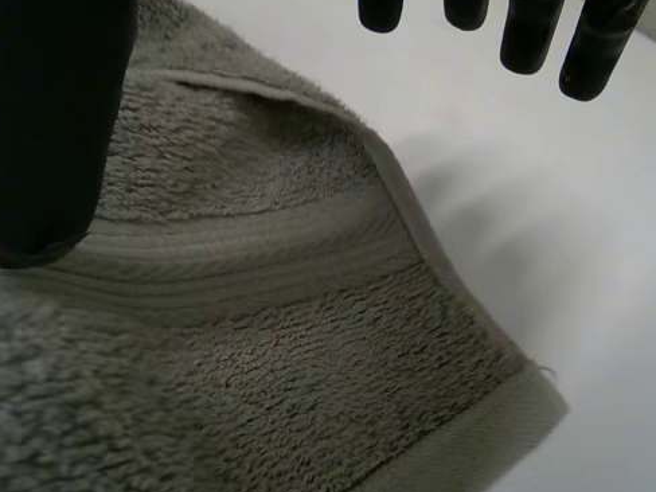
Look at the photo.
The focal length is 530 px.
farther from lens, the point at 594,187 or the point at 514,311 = point at 594,187
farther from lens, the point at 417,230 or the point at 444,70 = point at 444,70
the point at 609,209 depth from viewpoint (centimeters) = 25.4
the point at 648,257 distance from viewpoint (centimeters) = 23.5
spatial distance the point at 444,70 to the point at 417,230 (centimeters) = 14.8
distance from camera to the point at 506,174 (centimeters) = 25.1
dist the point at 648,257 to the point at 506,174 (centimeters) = 7.5
